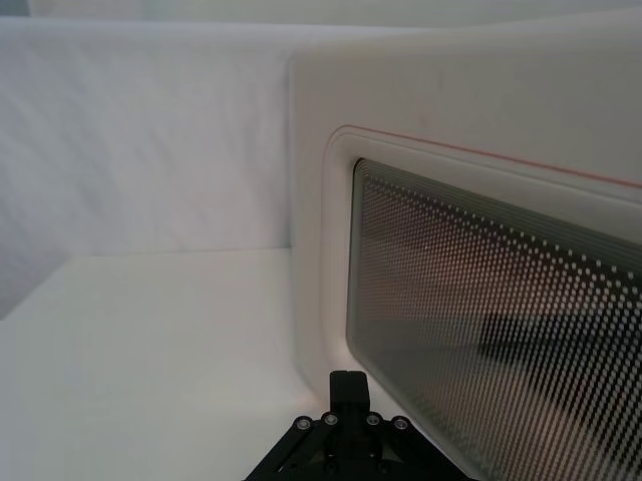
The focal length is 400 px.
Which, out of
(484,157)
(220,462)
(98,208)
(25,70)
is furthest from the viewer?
(98,208)

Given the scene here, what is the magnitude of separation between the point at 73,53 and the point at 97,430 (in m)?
0.402

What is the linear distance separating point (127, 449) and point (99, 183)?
0.352 meters

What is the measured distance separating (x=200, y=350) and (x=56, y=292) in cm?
21.1

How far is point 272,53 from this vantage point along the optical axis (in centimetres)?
47.4

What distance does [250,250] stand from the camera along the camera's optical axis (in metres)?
0.570

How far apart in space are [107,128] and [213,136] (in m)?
0.125

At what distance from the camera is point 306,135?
23.6 cm

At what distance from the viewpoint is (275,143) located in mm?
517

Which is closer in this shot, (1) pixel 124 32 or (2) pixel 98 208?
(1) pixel 124 32

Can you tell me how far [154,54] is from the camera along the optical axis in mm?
457

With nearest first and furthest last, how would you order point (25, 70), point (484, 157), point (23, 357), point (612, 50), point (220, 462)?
point (612, 50) → point (484, 157) → point (220, 462) → point (23, 357) → point (25, 70)

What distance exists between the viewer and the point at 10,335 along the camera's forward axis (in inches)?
14.91

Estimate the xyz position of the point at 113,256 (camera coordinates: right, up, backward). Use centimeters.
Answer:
(-28.7, -2.1, -53.9)

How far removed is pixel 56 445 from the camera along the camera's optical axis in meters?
0.276

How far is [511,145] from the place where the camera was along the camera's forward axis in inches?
4.77

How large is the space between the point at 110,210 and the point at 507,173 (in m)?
0.523

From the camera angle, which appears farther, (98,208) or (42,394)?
(98,208)

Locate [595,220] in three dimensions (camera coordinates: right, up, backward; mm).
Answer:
(73, 5, -106)

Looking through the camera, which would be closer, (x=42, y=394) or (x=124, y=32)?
(x=42, y=394)

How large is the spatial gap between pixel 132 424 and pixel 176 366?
63 millimetres

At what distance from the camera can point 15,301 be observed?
54.8 cm

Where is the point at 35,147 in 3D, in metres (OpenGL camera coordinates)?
(-0.351, 0.113, -0.479)
